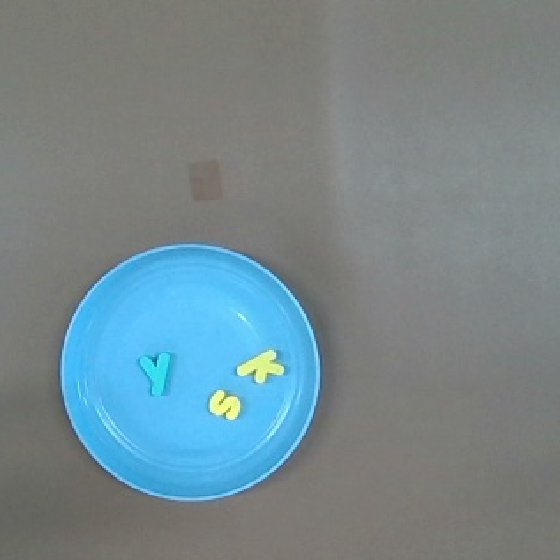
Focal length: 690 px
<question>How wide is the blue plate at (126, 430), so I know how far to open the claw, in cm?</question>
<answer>19.7 cm</answer>
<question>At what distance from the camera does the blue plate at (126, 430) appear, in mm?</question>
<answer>541 mm</answer>
